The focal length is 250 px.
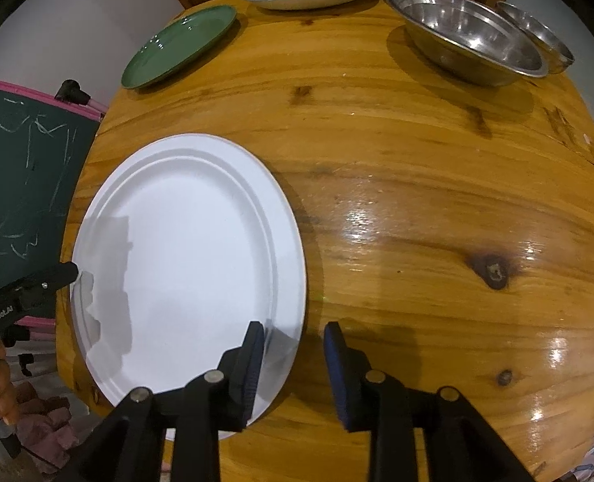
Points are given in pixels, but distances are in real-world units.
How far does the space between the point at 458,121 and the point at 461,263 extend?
4.19 inches

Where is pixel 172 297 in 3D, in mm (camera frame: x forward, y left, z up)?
(153, 85, -37)

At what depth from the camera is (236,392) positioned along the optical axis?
6.6 cm

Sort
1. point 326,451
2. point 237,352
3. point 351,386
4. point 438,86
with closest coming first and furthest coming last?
point 351,386, point 237,352, point 326,451, point 438,86

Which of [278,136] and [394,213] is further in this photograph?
[278,136]

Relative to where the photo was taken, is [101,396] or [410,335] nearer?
[410,335]

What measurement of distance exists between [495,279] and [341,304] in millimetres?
100

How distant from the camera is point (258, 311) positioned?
136 mm

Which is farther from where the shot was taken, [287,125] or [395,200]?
[287,125]

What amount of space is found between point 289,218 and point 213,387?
0.09 metres

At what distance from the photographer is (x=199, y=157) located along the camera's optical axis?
6.20 inches

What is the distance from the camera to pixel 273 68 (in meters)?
0.19

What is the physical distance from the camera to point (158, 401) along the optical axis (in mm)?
59

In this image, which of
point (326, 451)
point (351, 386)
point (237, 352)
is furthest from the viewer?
point (326, 451)

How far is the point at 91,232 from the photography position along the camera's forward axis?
0.567 ft

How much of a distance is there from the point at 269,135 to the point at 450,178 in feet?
0.41

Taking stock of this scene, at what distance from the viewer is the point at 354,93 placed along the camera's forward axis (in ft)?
0.53

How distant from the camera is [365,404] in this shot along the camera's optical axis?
6.1 centimetres

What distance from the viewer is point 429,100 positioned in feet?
0.49

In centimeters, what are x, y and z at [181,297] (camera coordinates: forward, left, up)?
(15.1, 7.7, -3.6)

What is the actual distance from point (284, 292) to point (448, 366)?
10.6 centimetres

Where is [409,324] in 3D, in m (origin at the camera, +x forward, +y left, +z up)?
(0.124, -0.063, -0.045)

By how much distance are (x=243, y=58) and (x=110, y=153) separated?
0.18 m
